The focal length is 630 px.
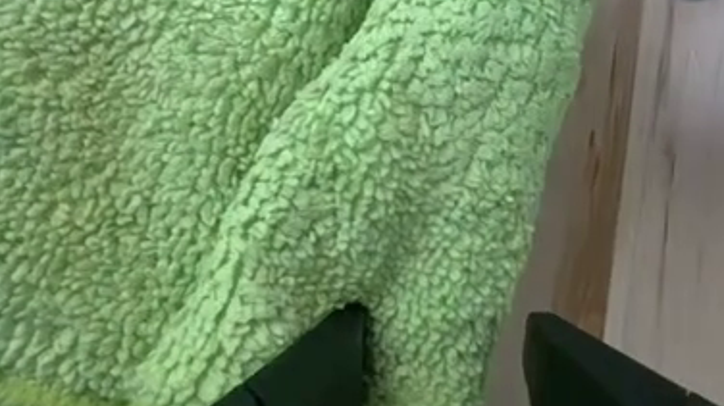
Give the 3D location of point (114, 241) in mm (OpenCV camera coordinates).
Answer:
(-37, 6, 97)

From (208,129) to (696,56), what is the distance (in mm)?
125

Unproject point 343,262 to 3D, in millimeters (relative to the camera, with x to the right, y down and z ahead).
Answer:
(-3, 10, 101)

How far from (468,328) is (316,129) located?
1.62 inches

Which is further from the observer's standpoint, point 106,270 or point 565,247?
point 565,247

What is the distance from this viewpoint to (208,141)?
104 millimetres

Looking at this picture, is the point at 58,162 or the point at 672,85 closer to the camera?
the point at 58,162

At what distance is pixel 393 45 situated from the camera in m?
0.11

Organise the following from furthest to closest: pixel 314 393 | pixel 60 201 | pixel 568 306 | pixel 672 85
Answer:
pixel 672 85, pixel 568 306, pixel 60 201, pixel 314 393

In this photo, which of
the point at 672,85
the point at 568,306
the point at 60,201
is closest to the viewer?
the point at 60,201

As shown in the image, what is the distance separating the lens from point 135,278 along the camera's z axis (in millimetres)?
97

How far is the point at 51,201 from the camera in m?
0.09

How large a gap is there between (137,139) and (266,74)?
0.079ft

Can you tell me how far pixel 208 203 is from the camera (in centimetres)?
10.3

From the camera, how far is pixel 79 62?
100 mm

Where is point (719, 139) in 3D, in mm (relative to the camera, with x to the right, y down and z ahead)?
(91, -16, 154)

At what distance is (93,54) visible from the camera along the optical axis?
101mm

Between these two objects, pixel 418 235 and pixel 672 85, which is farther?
pixel 672 85

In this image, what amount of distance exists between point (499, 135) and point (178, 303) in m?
0.06

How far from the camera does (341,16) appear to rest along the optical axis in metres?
0.12

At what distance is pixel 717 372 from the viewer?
13.7cm

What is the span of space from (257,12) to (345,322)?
0.06 metres
